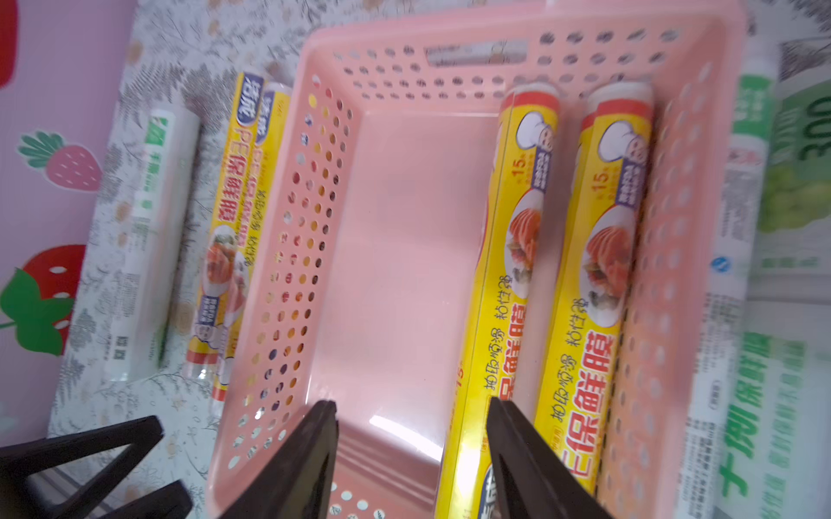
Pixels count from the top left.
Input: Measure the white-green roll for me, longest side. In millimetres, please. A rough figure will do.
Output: Looks like 357 millimetres.
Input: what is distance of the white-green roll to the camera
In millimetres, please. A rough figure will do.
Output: Its depth is about 330 millimetres.
